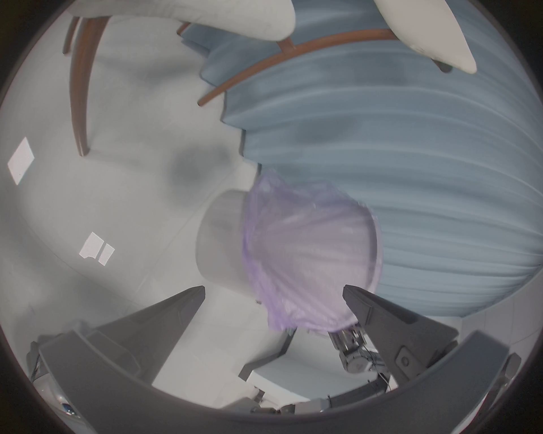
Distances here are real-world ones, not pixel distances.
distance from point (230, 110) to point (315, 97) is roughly 34.3 cm
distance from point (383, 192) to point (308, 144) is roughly 34.1 cm
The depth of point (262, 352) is 117.8 cm.
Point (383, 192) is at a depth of 47.9 cm.
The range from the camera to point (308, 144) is 47.5 cm.
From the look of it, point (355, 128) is 37.9 cm from the camera.
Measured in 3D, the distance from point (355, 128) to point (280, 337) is 214.9 cm.
